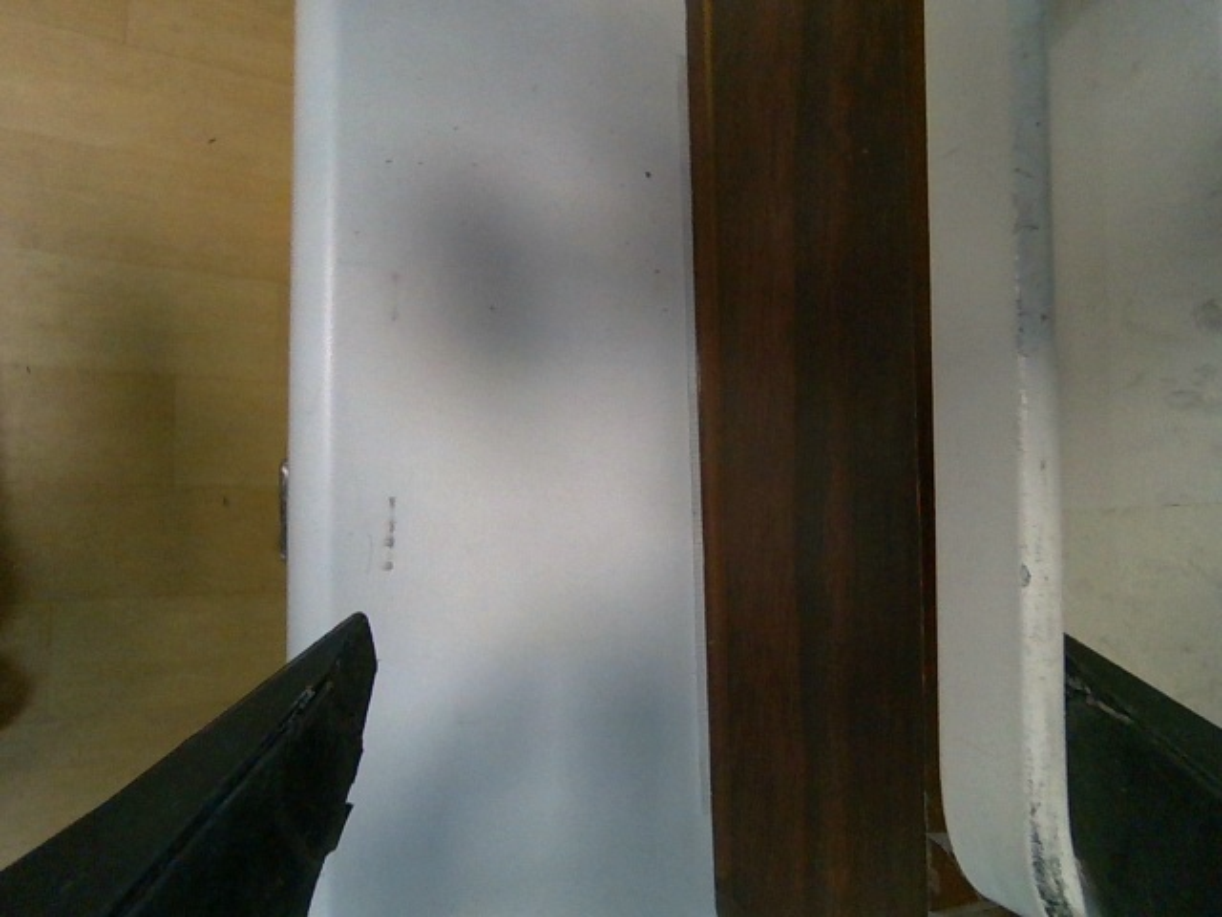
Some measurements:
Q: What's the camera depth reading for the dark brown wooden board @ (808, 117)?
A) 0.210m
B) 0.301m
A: A
